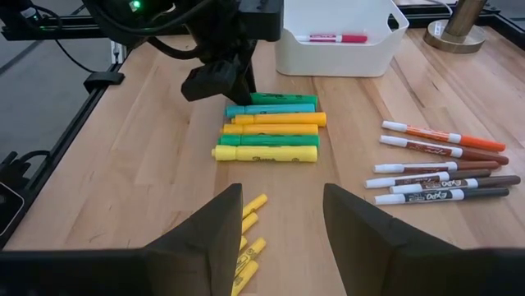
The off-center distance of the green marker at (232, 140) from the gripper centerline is 4.3 centimetres to the left.
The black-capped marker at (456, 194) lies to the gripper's right.
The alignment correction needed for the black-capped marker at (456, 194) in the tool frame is 18.8 centimetres to the right and 8.0 centimetres down.
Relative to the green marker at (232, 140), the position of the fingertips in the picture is lower.
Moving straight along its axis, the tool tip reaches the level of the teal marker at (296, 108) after 25.5 centimetres.
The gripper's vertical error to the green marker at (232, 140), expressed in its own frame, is 4.5 centimetres down.
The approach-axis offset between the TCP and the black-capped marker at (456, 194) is 13.8 centimetres.
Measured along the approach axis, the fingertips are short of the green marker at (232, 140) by 20.5 centimetres.
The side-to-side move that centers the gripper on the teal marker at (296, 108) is 3.8 centimetres to the right.
